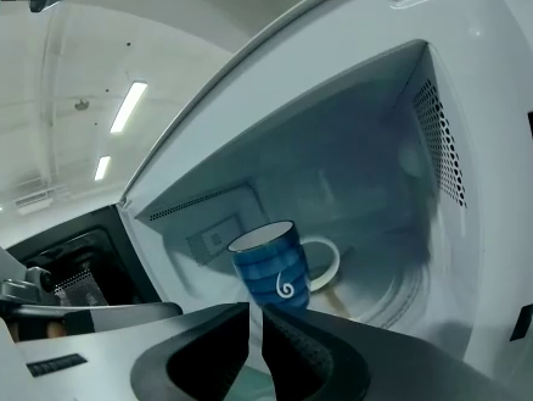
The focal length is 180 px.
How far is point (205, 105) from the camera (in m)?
0.09
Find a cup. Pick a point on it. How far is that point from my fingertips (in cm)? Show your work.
Where the fingertips would meet: pixel (247, 297), depth ~ 10.7 cm
Cup: pixel (278, 265), depth ~ 15.9 cm
Forward = object depth - fingertip depth = 15.9 - 10.7 = 5.2 cm
Right of the fingertips ~ 2.4 cm
Down from the fingertips ~ -0.5 cm
Distance = sqrt(forward**2 + right**2 + down**2) = sqrt(5.2**2 + 2.4**2 + (-0.5)**2) = 5.7 cm
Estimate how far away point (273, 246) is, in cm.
15.8
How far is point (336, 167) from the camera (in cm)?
29.8
